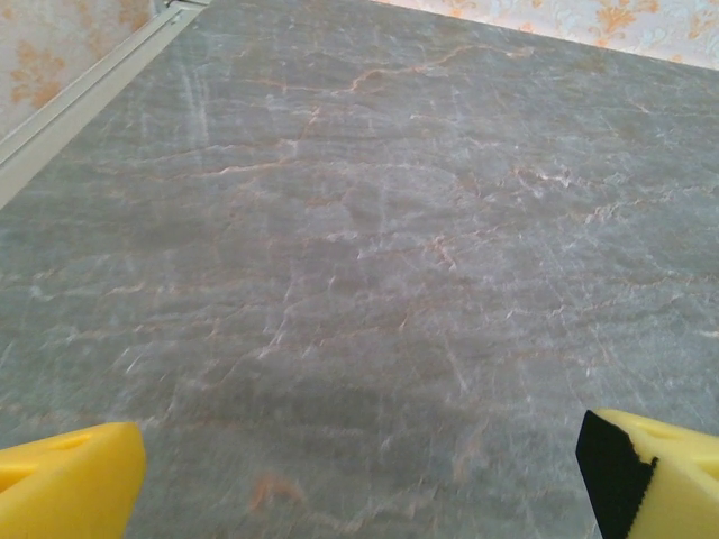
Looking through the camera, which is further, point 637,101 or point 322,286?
point 637,101

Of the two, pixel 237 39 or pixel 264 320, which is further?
pixel 237 39

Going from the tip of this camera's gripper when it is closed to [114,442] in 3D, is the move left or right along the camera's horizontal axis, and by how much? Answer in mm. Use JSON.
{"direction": "left", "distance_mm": 48}

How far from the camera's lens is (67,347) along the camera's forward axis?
181 millimetres

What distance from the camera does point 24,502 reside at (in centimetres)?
6.4

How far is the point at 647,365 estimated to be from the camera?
0.672ft

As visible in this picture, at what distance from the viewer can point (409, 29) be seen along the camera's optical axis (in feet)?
1.287

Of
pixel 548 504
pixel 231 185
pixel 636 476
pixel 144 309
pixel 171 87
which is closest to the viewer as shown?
pixel 636 476

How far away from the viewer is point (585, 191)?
278mm

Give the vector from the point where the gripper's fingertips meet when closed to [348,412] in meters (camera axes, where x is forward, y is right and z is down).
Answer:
(0.083, -0.003, 0.022)

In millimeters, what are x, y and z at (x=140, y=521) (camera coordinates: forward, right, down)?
(147, -72, 84)

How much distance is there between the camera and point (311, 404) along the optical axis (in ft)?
0.581

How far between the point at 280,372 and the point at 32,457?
4.38 inches

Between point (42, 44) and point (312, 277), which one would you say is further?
point (42, 44)

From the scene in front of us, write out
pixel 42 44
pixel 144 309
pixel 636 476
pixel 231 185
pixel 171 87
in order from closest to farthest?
pixel 636 476
pixel 144 309
pixel 231 185
pixel 171 87
pixel 42 44

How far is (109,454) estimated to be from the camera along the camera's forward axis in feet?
0.274

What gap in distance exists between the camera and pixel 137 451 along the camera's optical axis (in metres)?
0.093

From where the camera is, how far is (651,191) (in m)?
0.285

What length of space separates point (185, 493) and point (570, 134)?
12.67 inches

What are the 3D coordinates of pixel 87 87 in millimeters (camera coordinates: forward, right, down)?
(313, -191, -131)

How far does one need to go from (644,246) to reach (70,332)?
29.8 centimetres

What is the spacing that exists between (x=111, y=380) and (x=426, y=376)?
129 mm

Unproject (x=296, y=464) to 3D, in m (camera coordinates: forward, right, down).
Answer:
(0.163, -0.021, 0.072)

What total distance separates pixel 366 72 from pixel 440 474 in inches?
11.34

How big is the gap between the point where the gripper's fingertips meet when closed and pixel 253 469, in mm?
86

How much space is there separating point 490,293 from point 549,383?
0.165ft

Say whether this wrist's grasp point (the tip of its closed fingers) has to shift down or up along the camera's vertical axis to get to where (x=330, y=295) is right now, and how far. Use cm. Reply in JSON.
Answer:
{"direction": "up", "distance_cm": 2.3}
